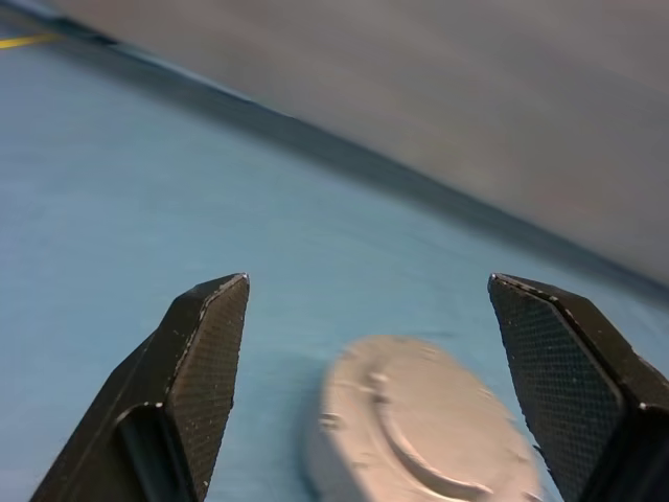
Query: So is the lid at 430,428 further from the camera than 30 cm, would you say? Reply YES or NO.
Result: NO
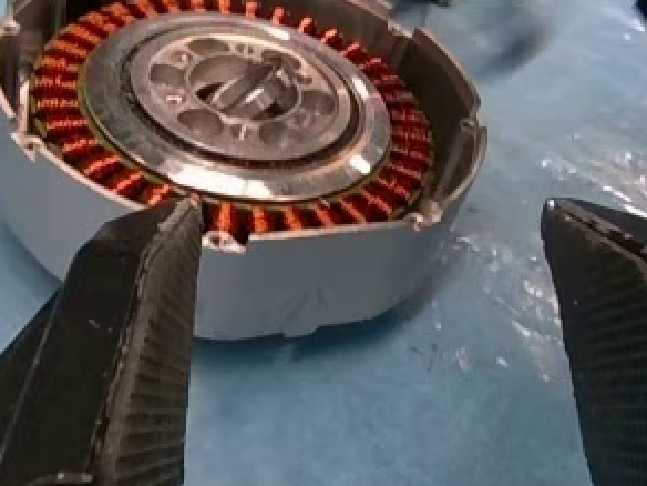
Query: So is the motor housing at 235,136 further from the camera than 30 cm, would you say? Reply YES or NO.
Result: NO
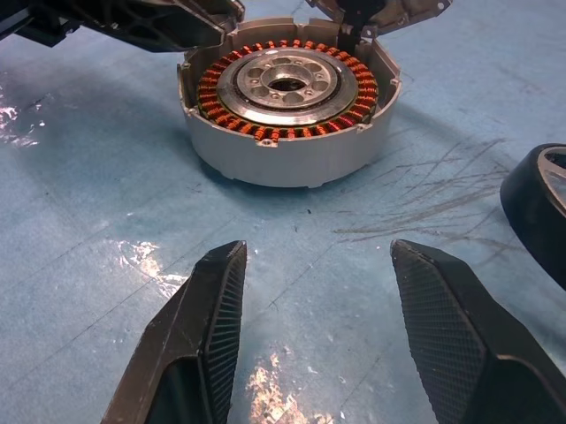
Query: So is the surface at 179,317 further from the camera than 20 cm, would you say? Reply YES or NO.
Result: NO
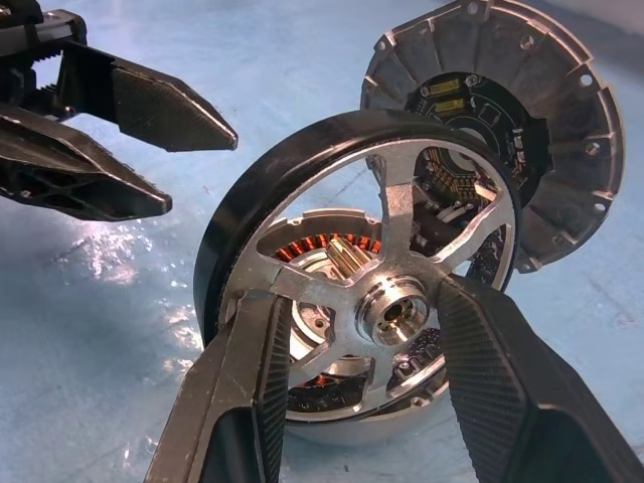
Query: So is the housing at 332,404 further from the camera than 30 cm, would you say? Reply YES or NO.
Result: NO
